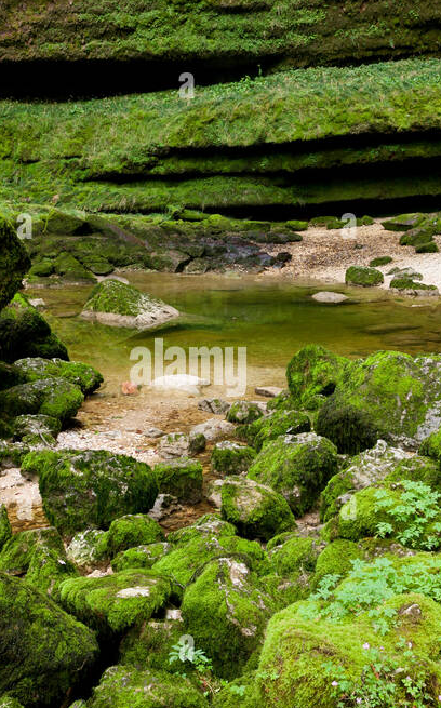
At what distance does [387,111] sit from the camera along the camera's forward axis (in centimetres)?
1962

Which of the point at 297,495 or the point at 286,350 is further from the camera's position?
the point at 286,350

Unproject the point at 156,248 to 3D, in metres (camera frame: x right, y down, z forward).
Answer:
(-1.52, -2.43, 17.70)

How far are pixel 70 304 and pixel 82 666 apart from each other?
421 inches

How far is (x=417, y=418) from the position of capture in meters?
5.97

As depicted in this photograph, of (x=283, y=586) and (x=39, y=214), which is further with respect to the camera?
(x=39, y=214)

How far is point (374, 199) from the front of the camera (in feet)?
68.3

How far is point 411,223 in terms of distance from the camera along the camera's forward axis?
18479 mm

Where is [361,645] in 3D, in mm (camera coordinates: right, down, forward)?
(469, 975, 2443)

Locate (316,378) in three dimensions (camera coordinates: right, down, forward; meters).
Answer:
(0.95, 0.26, 7.53)

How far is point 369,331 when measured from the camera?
37.2 feet

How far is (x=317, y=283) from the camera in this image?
15453 mm

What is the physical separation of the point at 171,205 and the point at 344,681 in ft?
62.0

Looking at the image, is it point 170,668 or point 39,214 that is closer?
point 170,668

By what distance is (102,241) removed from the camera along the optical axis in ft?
57.5

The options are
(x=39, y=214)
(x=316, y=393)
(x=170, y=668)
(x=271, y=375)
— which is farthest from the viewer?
(x=39, y=214)

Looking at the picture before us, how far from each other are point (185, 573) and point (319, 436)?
2.22 metres

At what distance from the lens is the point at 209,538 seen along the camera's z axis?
181 inches

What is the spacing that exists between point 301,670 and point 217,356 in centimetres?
823

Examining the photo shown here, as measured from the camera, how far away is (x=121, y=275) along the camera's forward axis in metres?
16.9

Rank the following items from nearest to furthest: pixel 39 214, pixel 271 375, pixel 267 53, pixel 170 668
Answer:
1. pixel 170 668
2. pixel 271 375
3. pixel 39 214
4. pixel 267 53

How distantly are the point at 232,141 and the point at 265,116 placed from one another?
107 centimetres

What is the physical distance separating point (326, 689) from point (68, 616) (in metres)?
1.73
